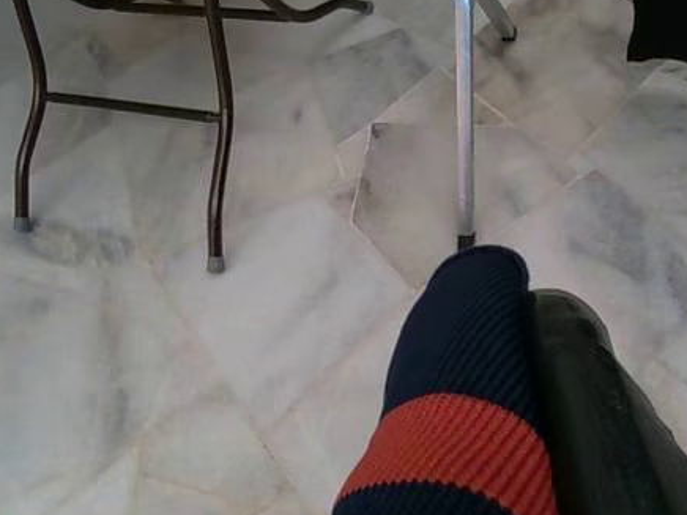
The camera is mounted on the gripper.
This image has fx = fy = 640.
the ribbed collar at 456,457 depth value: 2 in
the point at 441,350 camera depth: 3 in
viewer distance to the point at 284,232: 39 in
